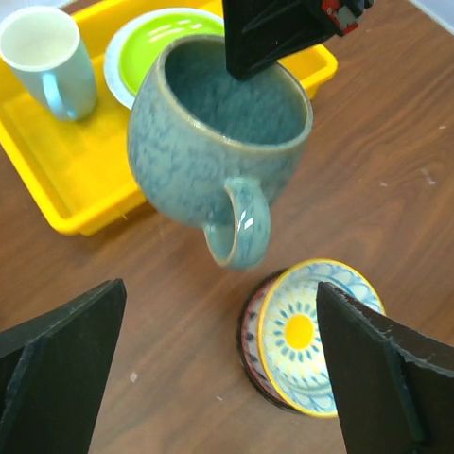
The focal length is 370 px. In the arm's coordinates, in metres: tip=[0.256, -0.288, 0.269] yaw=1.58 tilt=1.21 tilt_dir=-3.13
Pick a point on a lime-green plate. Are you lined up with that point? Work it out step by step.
Lime-green plate: at (169, 24)
Where the gripper would land if it went straight down: (227, 342)
Gap right in the picture: about -0.078 m
Gap up in the picture: about 0.388 m
Picture right, in the arm's axes = (cos(yaw), sin(yaw)) = (cos(1.58), sin(1.58)) = (-0.009, 1.000)
Picture up, in the arm's axes = (-sin(yaw), cos(yaw)) = (-1.000, -0.009)
Move = gap right * picture right + gap up * picture up = -0.078 * (-0.009, 1.000) + 0.388 * (-1.000, -0.009) = (-0.387, -0.081) m
New position = tip + move = (0.256, -0.288) + (-0.387, -0.081) = (-0.131, -0.369) m
Length of the move = sqrt((-0.387)^2 + (-0.081)^2) = 0.395 m
Lined up (within 0.02 m)? 0.395 >= 0.02, so no
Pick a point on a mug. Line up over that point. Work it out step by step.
Mug: at (216, 141)
Where the gripper would land if it went straight down: (227, 342)
Gap right in the picture: about -0.003 m
Gap up in the picture: about 0.071 m
Picture right, in the arm's axes = (cos(yaw), sin(yaw)) = (cos(1.58), sin(1.58)) = (-0.009, 1.000)
Picture up, in the arm's axes = (-sin(yaw), cos(yaw)) = (-1.000, -0.009)
Move = gap right * picture right + gap up * picture up = -0.003 * (-0.009, 1.000) + 0.071 * (-1.000, -0.009) = (-0.071, -0.004) m
New position = tip + move = (0.256, -0.288) + (-0.071, -0.004) = (0.185, -0.292) m
Length of the move = sqrt((-0.071)^2 + (-0.004)^2) = 0.071 m
Lined up before moving (within 0.02 m)? 0.071 >= 0.02, so no
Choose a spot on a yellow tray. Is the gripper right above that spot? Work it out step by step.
Yellow tray: at (70, 165)
Where the gripper would land if it went straight down: (227, 342)
Gap right in the picture: about -0.191 m
Gap up in the picture: about 0.202 m
Picture right, in the arm's axes = (cos(yaw), sin(yaw)) = (cos(1.58), sin(1.58)) = (-0.009, 1.000)
Picture up, in the arm's axes = (-sin(yaw), cos(yaw)) = (-1.000, -0.009)
Move = gap right * picture right + gap up * picture up = -0.191 * (-0.009, 1.000) + 0.202 * (-1.000, -0.009) = (-0.200, -0.193) m
New position = tip + move = (0.256, -0.288) + (-0.200, -0.193) = (0.056, -0.481) m
Length of the move = sqrt((-0.200)^2 + (-0.193)^2) = 0.278 m
Lined up (within 0.02 m)? 0.278 >= 0.02, so no
